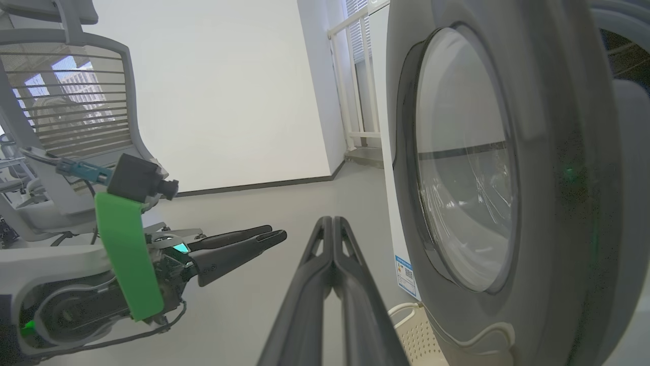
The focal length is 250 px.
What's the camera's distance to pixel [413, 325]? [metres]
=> 0.500
